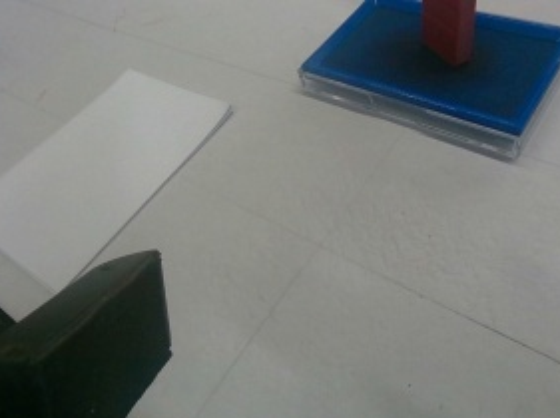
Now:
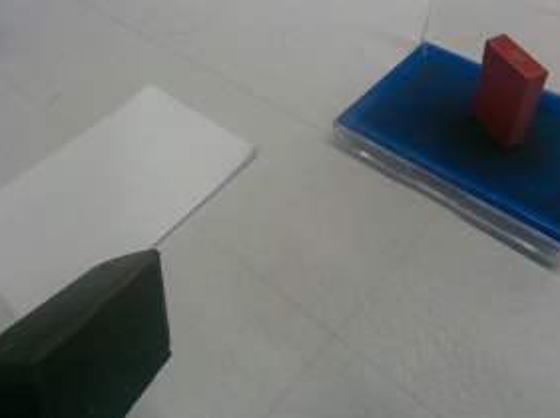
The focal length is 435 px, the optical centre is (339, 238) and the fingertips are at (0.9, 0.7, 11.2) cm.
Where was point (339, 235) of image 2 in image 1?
[315, 165]
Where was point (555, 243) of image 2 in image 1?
[507, 136]
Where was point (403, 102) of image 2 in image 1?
[359, 44]
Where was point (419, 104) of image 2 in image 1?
[374, 43]
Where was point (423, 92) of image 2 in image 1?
[376, 33]
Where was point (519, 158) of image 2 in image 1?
[468, 72]
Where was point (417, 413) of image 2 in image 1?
[401, 295]
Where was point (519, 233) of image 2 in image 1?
[475, 136]
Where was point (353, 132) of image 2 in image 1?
[318, 76]
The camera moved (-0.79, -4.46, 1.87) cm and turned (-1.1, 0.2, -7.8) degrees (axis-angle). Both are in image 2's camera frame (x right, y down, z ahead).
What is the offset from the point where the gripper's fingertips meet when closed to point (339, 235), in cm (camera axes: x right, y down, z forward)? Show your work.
Match in image 1: (315, 165)
Lens distortion: small
Corrected for the turn = (315, 165) rotated by (1.1, -0.2, 7.8) degrees = (324, 154)
Parallax in y = 154 - 235 = -81 px
Pixels from centre = 154 - 238 = -84 px
Depth = (focal length * move down - pixels from centre * move ahead) / parallax = (435 * (-4.46) - (-84) * 1.87) / (-81) = (-1940.1 - (-157.08)) / (-81) = -1783.02 / (-81) = 22.0 cm
Right of the camera = (x - centre x) * depth / focal length = (339 - 339) * 22.0 / 435 = 0.0 cm
Down from the camera = (y - centre y) * depth / focal length = (235 - 238) * 22.0 / 435 = -0.2 cm
Offset = (right, down, depth) - fingertips = (0.0, -0.2, 22.0) - (0.9, 0.7, 11.2) = (-0.9, -0.9, 10.8) cm
If I closed now, would that point be between the fingertips? no
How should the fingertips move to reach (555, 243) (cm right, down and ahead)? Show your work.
Match in image 1: (507, 136)
Lens distortion: small
Corrected for the turn = (507, 136) rotated by (1.1, -0.2, 7.8) degrees = (519, 151)
Parallax in y = 151 - 243 = -92 px
Pixels from centre = 151 - 238 = -87 px
Depth = (focal length * move down - pixels from centre * move ahead) / parallax = (435 * (-4.46) - (-87) * 1.87) / (-92) = (-1940.1 - (-162.69)) / (-92) = -1777.41 / (-92) = 19.3 cm
Right of the camera = (x - centre x) * depth / focal length = (555 - 339) * 19.3 / 435 = 9.6 cm
Down from the camera = (y - centre y) * depth / focal length = (243 - 238) * 19.3 / 435 = 0.2 cm
Offset = (right, down, depth) - fingertips = (9.6, 0.2, 19.3) - (0.9, 0.7, 11.2) = (8.7, -0.5, 8.1) cm
If I closed now, would that point be between the fingertips? no
